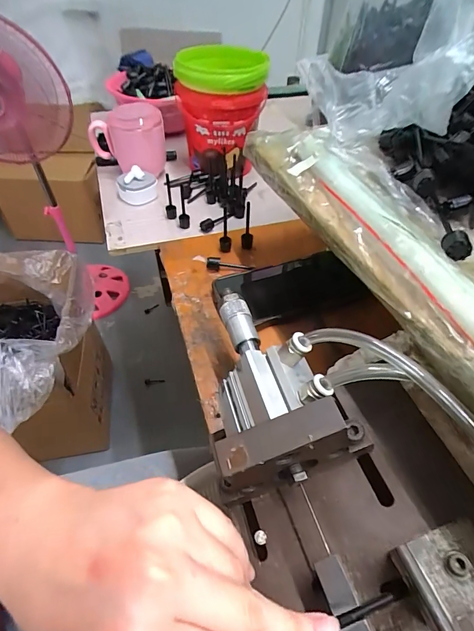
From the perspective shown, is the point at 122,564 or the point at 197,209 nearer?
the point at 122,564

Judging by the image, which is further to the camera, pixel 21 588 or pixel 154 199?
pixel 154 199

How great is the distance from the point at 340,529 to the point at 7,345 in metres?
0.595

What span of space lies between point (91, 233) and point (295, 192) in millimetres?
1407

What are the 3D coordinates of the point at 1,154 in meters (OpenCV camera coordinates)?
(-0.647, -0.443, 0.960)

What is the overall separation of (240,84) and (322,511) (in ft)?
1.614

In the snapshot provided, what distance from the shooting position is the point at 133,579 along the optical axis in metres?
0.129

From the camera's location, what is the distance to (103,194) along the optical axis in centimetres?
54.1

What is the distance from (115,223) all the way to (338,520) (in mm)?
434

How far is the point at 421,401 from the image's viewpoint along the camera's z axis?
25.8 cm

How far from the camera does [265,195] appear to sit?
55.1cm

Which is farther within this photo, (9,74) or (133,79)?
(9,74)

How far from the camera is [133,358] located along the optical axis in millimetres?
1162

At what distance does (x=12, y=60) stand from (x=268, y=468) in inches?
40.75

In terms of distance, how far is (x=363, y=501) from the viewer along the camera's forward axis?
0.218 metres

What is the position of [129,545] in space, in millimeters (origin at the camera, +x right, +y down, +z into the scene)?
(-43, 92, 140)

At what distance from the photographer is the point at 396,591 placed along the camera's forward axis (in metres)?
0.192

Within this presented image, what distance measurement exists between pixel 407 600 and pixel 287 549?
0.067m

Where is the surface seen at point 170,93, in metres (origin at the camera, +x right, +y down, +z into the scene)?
(-0.117, -0.389, 0.613)

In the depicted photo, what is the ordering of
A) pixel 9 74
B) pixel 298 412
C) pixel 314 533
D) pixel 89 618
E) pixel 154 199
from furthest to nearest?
pixel 9 74, pixel 154 199, pixel 314 533, pixel 298 412, pixel 89 618

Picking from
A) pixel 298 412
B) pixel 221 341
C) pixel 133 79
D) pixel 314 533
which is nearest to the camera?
pixel 298 412

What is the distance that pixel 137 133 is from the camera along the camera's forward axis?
19.42 inches

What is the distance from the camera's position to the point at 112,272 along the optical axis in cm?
140.2
